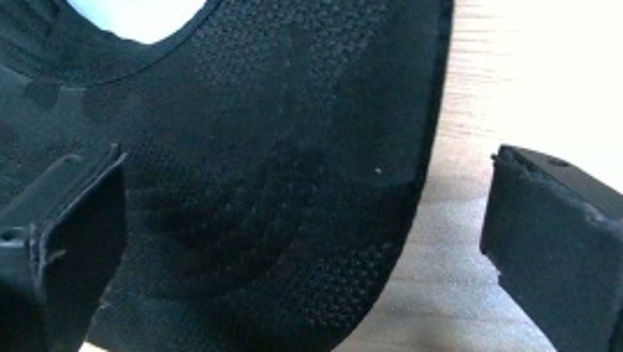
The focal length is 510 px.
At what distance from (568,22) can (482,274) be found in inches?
3.92

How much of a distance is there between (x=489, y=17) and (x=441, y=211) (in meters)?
0.08

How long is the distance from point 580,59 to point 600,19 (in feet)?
0.06

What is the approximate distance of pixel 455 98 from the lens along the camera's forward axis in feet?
0.58

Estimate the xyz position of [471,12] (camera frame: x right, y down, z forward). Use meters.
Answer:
(0.059, -0.061, 0.194)

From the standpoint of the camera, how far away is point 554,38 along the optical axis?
18.4 cm

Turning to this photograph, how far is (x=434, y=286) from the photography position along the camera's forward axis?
0.15 meters

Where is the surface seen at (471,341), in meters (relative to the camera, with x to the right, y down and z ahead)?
(0.042, 0.044, 0.141)

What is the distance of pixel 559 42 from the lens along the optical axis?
0.18 metres

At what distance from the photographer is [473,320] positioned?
0.469ft

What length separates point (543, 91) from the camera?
17.4 centimetres

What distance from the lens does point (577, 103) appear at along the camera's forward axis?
0.17m

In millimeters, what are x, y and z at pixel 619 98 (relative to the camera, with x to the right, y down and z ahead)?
(96, -25, 169)

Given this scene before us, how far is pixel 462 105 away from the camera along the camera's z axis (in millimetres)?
175

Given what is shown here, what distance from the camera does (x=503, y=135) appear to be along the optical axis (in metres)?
0.17
